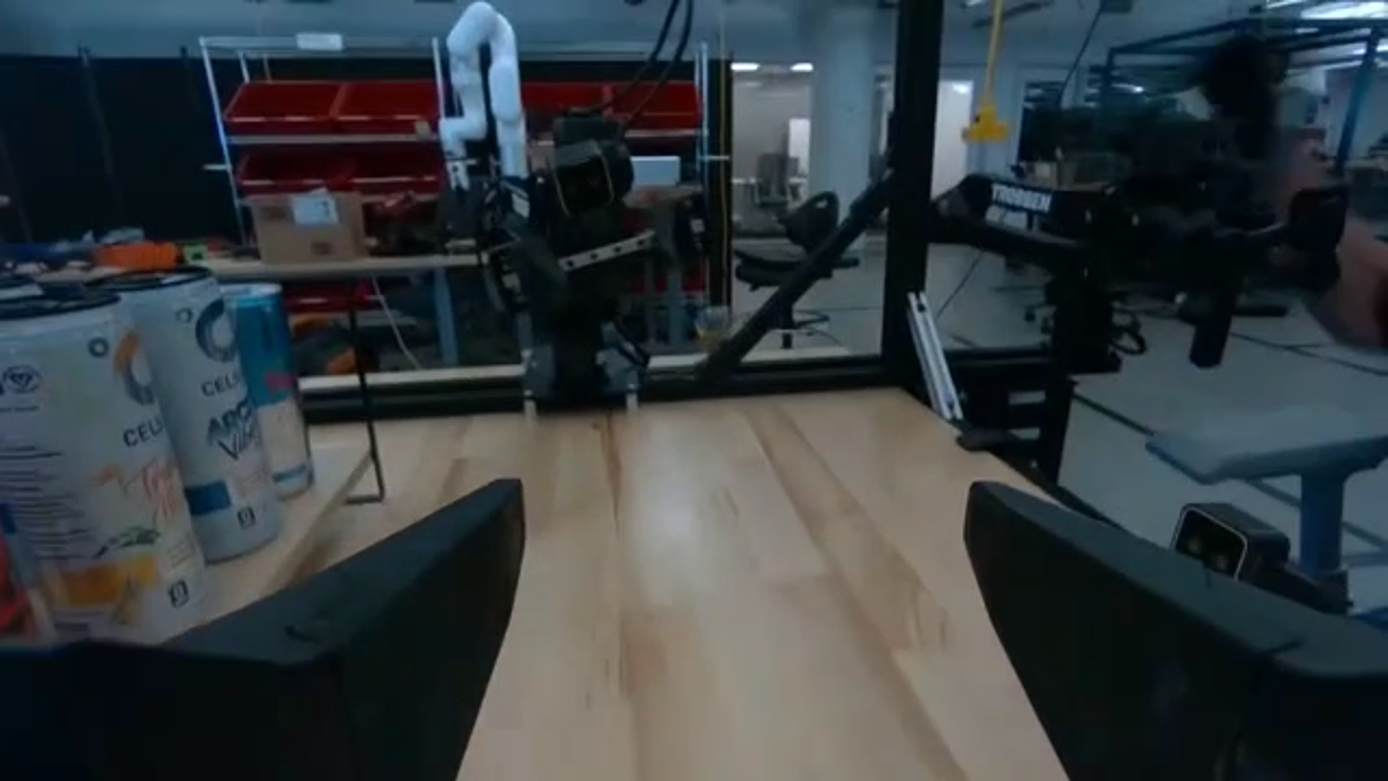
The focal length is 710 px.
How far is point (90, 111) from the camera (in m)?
3.655
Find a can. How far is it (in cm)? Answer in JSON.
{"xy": [176, 304], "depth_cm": 34.2}
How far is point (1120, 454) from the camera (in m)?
2.659
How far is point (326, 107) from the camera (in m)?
3.854
